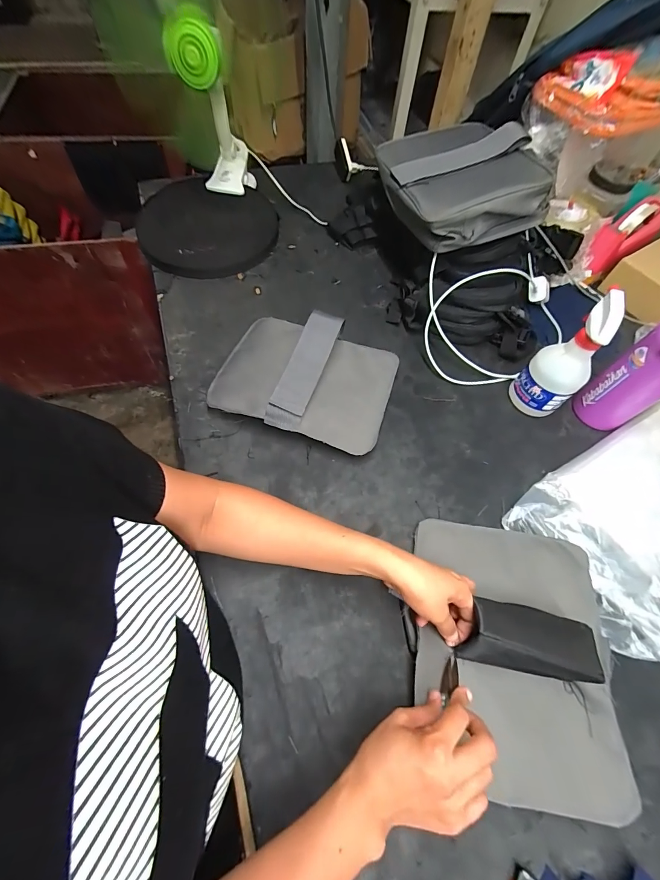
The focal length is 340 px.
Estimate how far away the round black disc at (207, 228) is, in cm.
72.2
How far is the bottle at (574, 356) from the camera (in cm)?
50.0
